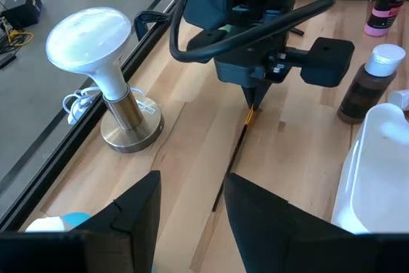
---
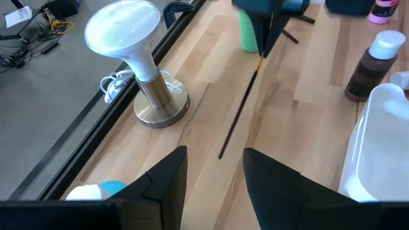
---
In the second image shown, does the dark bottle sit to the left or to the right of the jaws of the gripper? right
